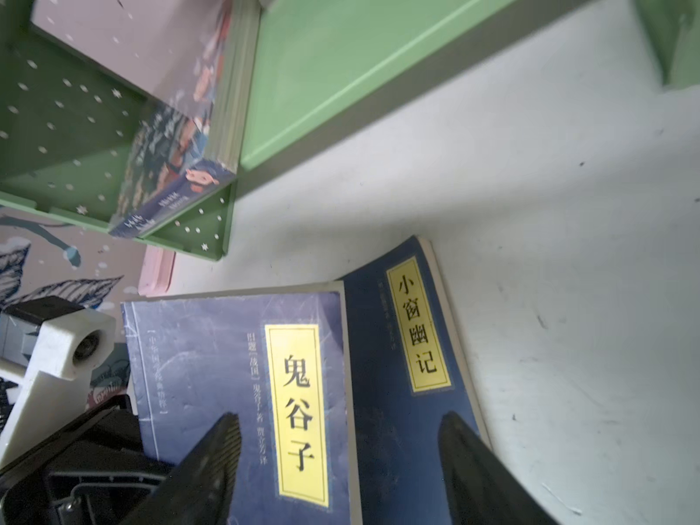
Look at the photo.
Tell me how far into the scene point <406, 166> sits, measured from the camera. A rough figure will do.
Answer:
~28 centimeters
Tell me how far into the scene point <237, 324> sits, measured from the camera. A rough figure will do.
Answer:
~15 centimeters
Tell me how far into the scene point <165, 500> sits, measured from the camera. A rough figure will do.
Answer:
~6 centimeters
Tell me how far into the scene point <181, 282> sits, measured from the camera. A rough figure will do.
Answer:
~54 centimeters
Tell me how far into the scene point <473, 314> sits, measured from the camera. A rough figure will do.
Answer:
~22 centimeters
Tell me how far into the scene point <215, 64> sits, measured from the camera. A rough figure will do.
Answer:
~23 centimeters
